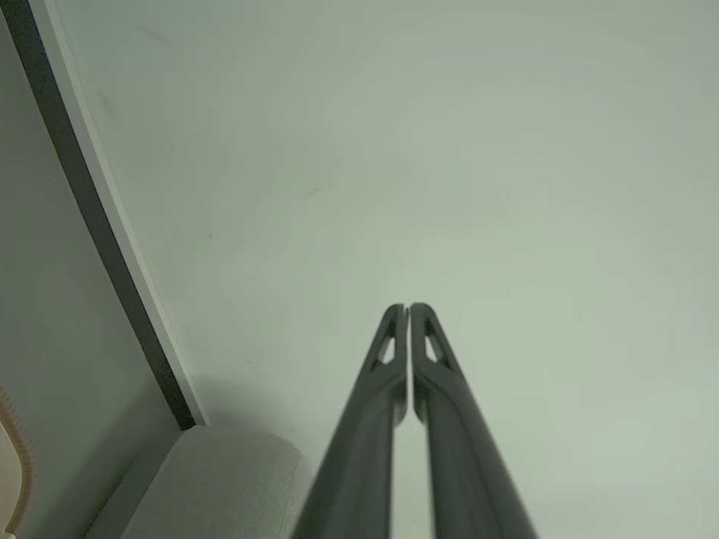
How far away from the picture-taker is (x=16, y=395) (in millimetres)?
509

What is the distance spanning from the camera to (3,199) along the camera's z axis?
0.504 meters

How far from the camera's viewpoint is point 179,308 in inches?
27.80

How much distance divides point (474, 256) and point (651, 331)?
0.386 metres

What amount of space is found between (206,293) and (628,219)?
0.725 meters

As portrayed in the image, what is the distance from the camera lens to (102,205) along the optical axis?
609 millimetres

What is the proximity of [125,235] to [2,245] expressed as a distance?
0.508 ft

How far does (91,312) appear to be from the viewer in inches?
25.24

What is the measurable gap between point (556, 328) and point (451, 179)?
354 mm

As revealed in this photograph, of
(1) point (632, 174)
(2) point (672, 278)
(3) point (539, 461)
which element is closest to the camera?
(1) point (632, 174)

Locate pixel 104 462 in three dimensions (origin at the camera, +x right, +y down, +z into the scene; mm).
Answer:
(-440, 334, 652)

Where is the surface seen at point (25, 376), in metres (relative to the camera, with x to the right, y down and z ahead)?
(-0.455, 0.147, 0.525)

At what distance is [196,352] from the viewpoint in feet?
2.481

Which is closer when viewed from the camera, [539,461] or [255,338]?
[255,338]

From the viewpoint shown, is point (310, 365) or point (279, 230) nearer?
point (279, 230)

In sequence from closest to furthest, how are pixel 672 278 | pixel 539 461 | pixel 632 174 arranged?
pixel 632 174, pixel 672 278, pixel 539 461

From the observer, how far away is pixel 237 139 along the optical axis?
55.0 cm

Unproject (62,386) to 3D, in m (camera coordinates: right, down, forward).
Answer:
(-0.447, 0.178, 0.580)

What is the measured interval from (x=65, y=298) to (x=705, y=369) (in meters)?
1.169

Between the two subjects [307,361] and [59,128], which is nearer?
[59,128]

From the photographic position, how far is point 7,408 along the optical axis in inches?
13.76

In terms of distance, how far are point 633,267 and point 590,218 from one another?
131 millimetres

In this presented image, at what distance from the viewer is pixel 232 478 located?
0.604 meters
